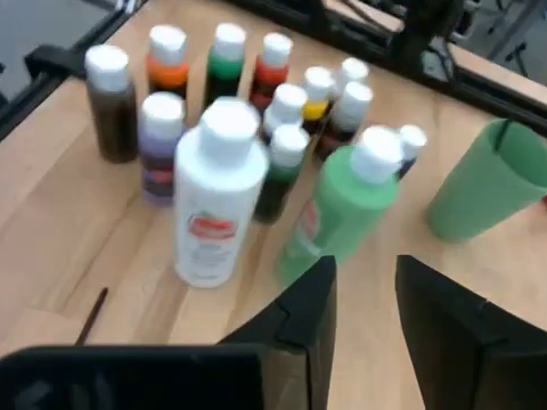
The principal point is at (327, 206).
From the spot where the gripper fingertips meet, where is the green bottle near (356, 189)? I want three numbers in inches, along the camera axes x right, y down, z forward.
0.2, -1.1, 4.2
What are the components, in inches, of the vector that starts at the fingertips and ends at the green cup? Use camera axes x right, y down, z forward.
5.5, -1.8, 7.9
